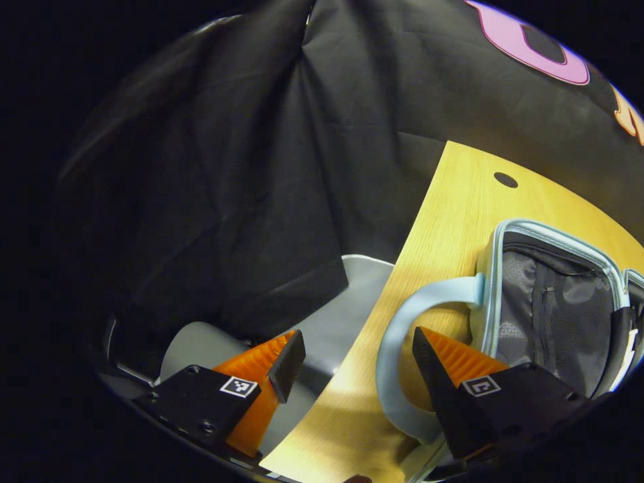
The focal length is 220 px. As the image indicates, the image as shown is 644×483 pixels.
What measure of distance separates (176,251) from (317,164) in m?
0.453

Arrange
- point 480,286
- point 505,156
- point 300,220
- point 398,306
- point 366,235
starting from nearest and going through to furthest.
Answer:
point 480,286 → point 398,306 → point 505,156 → point 300,220 → point 366,235

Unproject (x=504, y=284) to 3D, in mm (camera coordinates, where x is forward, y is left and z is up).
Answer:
(141, -165, -45)

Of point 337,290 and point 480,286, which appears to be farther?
point 337,290

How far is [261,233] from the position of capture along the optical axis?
22.97 inches

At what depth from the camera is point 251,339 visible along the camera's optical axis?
76.2cm

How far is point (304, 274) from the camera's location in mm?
764

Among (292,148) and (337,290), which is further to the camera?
(337,290)

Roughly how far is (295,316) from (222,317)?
332 mm

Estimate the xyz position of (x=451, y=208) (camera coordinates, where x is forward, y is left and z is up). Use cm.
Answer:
(26.1, -18.1, 5.4)

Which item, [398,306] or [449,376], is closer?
[449,376]

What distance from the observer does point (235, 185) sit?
466 mm

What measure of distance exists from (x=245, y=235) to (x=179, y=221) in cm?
19.1

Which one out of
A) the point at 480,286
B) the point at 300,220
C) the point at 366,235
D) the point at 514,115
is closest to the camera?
the point at 480,286

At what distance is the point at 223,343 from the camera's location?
0.388 meters

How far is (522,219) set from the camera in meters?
0.141

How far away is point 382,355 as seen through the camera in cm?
12.2

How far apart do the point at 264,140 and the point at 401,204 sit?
18.77 inches

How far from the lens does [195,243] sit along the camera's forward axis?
466 mm

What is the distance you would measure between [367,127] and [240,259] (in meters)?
0.538

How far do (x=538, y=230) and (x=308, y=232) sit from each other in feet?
1.977

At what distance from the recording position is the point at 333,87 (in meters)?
0.414

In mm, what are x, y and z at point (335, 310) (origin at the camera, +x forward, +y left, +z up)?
(941, -52, -362)
